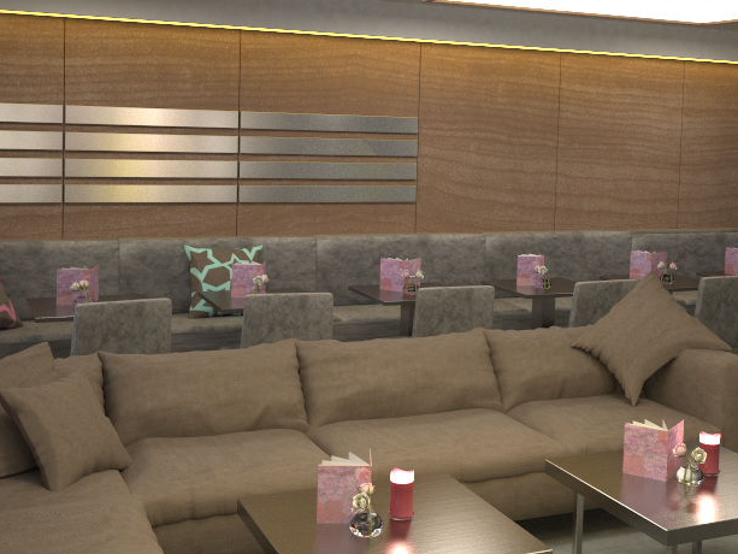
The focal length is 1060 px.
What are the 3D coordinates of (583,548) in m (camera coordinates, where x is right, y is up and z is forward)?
(0.77, -0.97, 3.85)

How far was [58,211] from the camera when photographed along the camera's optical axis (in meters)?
5.63

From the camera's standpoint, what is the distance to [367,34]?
5873 millimetres

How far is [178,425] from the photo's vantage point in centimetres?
373

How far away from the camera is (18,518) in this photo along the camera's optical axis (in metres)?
3.02

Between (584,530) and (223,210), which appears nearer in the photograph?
(584,530)

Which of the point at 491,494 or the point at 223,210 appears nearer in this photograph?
the point at 491,494

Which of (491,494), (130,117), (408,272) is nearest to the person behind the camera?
(491,494)

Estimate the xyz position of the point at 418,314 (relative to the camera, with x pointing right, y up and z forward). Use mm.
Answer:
(224, -168, 4808)

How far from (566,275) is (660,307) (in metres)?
2.30

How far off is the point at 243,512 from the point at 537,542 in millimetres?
830

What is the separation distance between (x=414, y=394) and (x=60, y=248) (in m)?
2.31

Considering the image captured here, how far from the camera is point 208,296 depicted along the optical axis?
5.11 meters

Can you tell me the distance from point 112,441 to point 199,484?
1.11 feet

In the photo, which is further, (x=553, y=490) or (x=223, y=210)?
(x=223, y=210)

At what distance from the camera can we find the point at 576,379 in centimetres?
429

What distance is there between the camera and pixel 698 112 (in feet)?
22.9

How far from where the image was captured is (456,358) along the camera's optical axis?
416 centimetres

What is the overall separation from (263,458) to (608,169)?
3.95 m

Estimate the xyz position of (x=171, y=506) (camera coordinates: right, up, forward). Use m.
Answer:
(-0.58, -0.67, 3.28)

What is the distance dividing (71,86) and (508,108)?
2.55 metres

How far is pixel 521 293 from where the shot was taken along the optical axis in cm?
538

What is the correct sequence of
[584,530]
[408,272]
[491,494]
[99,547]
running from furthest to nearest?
[408,272]
[584,530]
[491,494]
[99,547]
